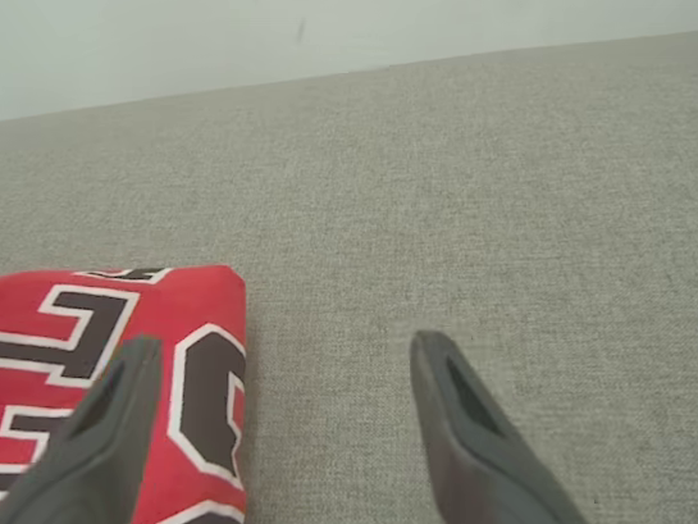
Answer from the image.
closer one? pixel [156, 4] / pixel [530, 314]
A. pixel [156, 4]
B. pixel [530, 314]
B
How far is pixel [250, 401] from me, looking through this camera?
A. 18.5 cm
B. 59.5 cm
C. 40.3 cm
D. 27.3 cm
A
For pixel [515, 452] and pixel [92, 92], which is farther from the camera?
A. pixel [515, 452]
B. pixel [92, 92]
B
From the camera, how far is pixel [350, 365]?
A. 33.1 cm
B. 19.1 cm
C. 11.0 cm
B
